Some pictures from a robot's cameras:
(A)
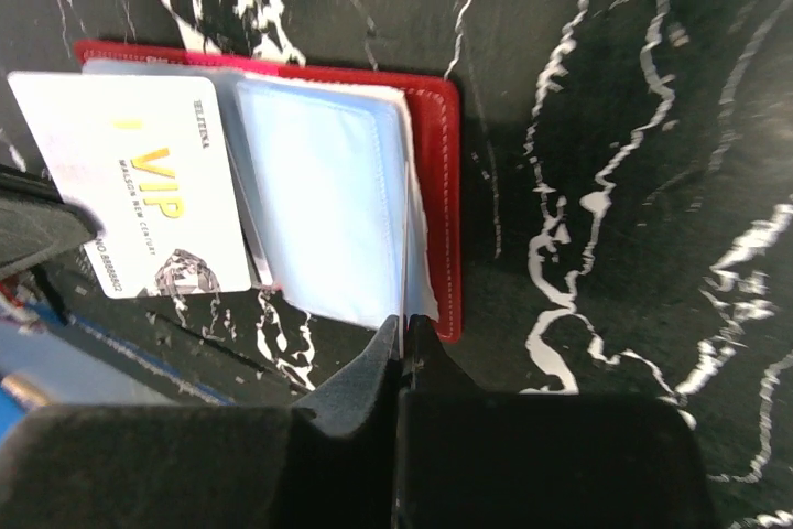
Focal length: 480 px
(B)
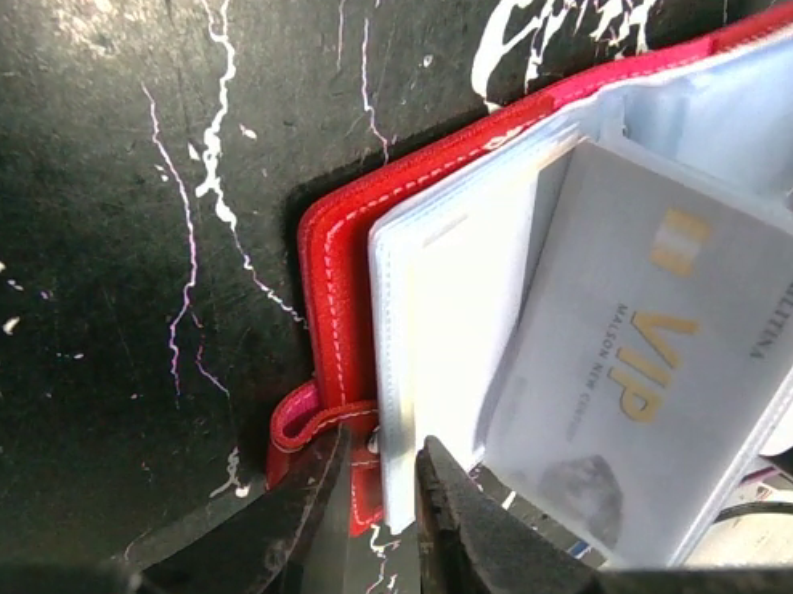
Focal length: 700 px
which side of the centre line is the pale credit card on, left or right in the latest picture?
right

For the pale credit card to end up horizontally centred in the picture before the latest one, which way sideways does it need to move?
right

